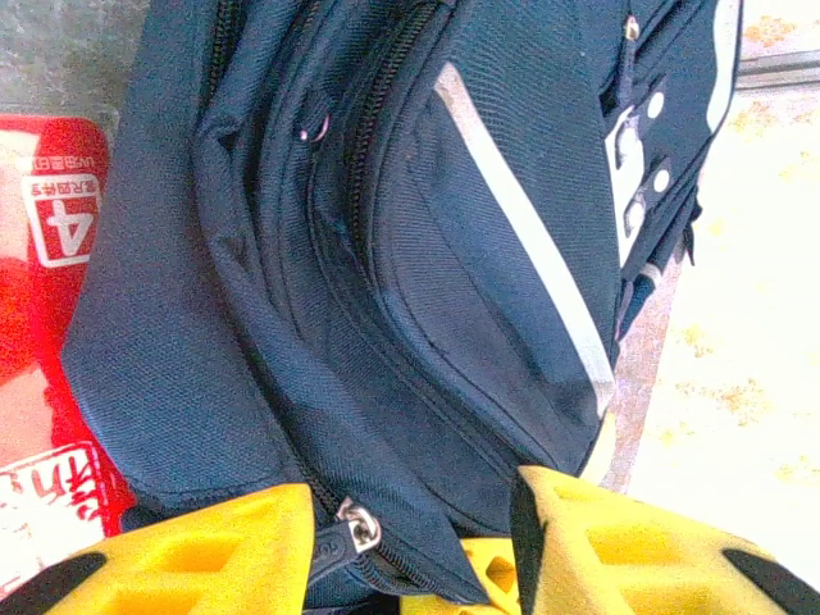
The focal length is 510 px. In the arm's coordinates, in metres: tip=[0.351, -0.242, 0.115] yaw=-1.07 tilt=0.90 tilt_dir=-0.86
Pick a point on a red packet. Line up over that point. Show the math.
Red packet: at (64, 493)
Where the gripper would land: (269, 423)
Offset right in the image ≈ -0.033 m
Offset up in the image ≈ -0.025 m
Image right, in the arm's axes = (cos(yaw), sin(yaw)) = (cos(-1.07), sin(-1.07)) = (0.480, -0.877)
Image up, in the arm's axes = (-sin(yaw), cos(yaw)) = (0.877, 0.480)
Move = offset right * image right + offset up * image up = -0.033 * (0.480, -0.877) + (-0.025) * (0.877, 0.480) = (-0.038, 0.017) m
New position = tip + move = (0.351, -0.242) + (-0.038, 0.017) = (0.313, -0.225) m
Length of the move = sqrt((-0.038)^2 + 0.017^2) = 0.042 m
Lined up to begin with (within 0.02 m)? 0.042 >= 0.02, so no
